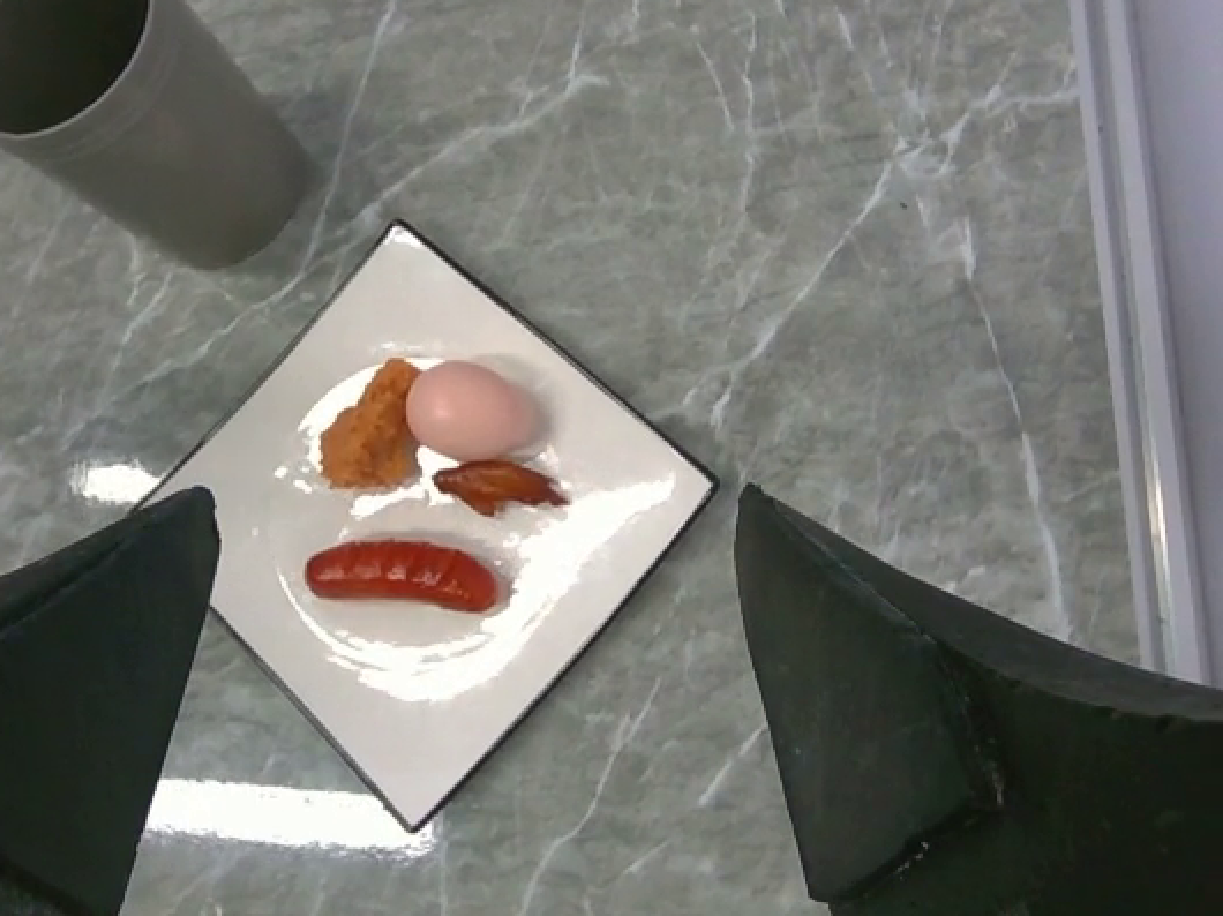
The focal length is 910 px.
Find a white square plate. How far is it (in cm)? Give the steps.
Pixel: (416, 691)
Edge pixels: (275, 675), (562, 353)
Apparent size = sqrt((562 - 275)**2 + (675 - 353)**2) = 431 px
Physical size ~ 21.2 cm
Depth = focal length * physical size / apparent size = 910 * 21.2 / 431 = 44.8 cm
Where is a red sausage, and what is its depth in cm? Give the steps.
Pixel: (374, 566)
Edge pixels: (308, 563), (494, 580)
Apparent size = sqrt((494 - 308)**2 + (580 - 563)**2) = 187 px
Physical size ~ 9.1 cm
Depth = focal length * physical size / apparent size = 910 * 9.1 / 187 = 44.3 cm
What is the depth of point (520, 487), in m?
0.43
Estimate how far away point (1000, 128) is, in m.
0.46
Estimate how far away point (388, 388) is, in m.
0.45
